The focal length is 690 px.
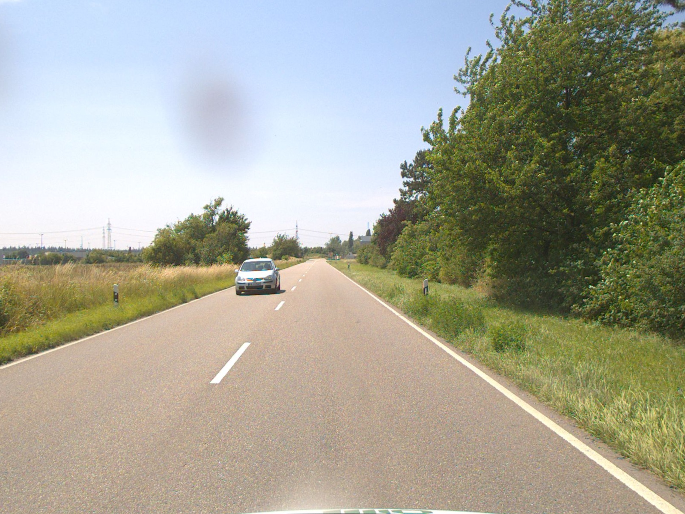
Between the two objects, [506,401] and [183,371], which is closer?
[506,401]

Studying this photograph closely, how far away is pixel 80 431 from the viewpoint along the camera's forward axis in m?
6.23

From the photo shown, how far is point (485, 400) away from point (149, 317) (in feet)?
45.7

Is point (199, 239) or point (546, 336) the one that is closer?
point (546, 336)

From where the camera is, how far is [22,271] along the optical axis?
713 inches

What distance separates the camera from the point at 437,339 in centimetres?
1319

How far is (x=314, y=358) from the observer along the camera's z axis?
10.6 metres

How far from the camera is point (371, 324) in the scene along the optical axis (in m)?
16.2

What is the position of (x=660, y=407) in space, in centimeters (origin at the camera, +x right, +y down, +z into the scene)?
(284, 128, 617)

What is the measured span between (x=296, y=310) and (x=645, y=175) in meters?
10.5

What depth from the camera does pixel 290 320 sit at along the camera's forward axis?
17203 mm

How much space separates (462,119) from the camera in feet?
74.4

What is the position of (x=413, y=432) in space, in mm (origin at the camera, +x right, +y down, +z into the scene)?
(640, 1498, 6212)

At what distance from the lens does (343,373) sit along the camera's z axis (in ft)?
30.5

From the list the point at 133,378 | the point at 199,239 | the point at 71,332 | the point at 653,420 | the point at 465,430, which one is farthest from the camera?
the point at 199,239

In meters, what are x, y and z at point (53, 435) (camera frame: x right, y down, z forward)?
(-2.58, 1.52, 6.17)

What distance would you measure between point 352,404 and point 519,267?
19.6 metres

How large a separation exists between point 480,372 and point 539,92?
1490cm

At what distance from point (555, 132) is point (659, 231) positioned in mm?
6990

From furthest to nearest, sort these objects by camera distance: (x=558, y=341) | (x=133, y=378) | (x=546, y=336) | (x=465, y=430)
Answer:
(x=546, y=336)
(x=558, y=341)
(x=133, y=378)
(x=465, y=430)

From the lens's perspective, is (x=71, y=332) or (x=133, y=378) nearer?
(x=133, y=378)

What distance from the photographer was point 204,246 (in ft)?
219

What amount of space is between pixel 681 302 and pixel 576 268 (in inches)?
218
